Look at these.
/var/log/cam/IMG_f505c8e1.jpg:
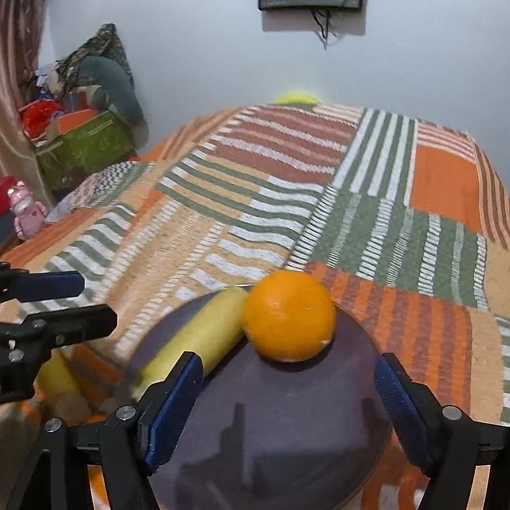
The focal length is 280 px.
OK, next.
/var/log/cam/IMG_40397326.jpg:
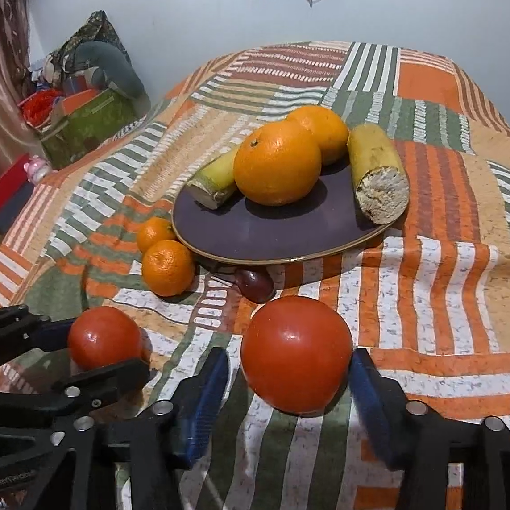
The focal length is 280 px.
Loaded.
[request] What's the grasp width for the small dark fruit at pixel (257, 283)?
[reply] Around 22 mm.
